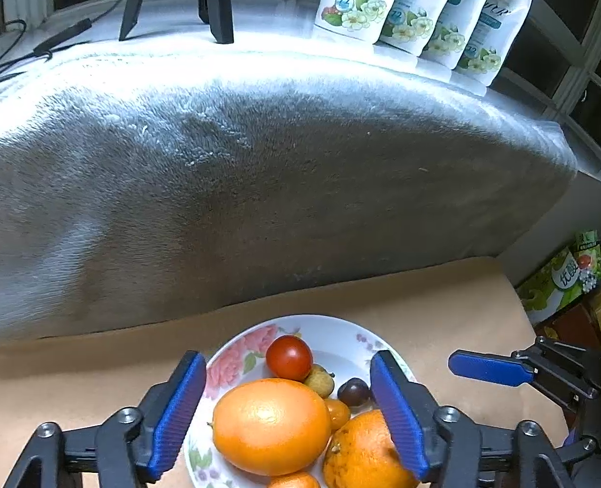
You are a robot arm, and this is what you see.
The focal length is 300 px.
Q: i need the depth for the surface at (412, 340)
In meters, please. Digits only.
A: 0.258
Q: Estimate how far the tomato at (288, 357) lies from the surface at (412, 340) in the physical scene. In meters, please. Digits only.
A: 0.133
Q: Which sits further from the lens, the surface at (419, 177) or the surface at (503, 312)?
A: surface at (503, 312)
